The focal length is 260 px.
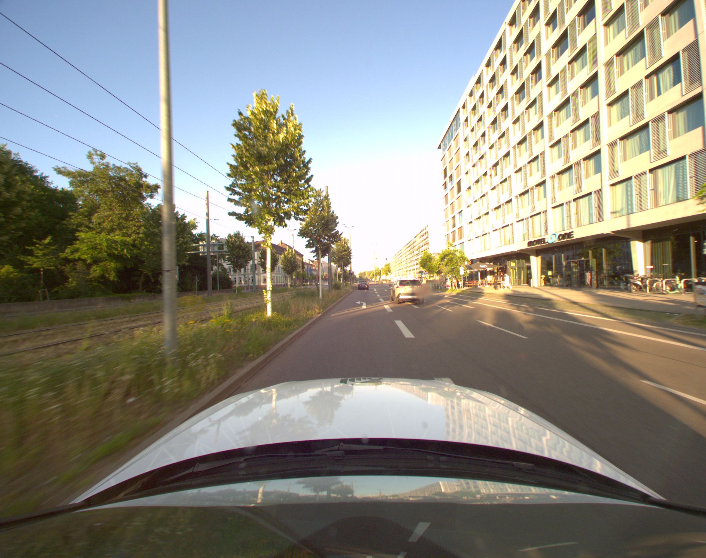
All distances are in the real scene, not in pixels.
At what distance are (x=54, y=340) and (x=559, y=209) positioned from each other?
32.6 m

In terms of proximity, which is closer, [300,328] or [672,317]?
[300,328]

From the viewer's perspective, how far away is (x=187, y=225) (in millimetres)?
19612

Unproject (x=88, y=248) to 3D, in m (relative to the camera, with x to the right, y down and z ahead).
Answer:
(-26.52, -2.78, 25.98)

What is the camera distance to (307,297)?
61.6 feet

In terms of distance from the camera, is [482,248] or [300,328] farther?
[482,248]

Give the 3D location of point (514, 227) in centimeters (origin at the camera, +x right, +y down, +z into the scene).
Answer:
(1818, -580, 3076)

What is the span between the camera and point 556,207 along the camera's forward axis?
24.2 metres

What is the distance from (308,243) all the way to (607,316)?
16180mm

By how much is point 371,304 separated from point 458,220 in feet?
146

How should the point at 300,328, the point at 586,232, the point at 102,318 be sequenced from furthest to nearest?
the point at 586,232
the point at 102,318
the point at 300,328

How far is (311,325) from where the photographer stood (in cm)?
889

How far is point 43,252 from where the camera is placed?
2279 cm

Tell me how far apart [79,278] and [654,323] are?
3790 cm

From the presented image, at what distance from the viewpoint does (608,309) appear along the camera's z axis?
12061 mm

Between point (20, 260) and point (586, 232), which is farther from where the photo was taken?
point (20, 260)

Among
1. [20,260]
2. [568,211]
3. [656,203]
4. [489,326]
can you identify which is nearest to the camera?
[489,326]

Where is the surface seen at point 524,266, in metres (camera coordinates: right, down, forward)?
(23.94, -1.61, 38.04)

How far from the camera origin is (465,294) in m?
26.8

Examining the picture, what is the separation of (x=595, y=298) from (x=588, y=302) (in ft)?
5.39

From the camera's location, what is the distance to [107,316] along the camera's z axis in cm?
1182

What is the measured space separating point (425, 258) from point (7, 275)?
154ft

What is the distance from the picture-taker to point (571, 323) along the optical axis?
30.1 feet
